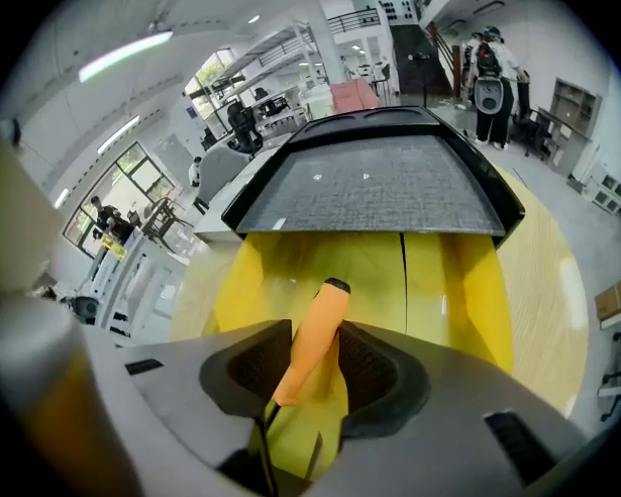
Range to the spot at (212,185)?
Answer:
approx. 1014 mm
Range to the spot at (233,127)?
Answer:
approx. 1868 mm
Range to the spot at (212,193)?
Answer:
approx. 1027 mm
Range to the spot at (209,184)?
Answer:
approx. 994 mm
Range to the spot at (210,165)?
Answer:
approx. 955 mm
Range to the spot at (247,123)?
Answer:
approx. 1944 mm
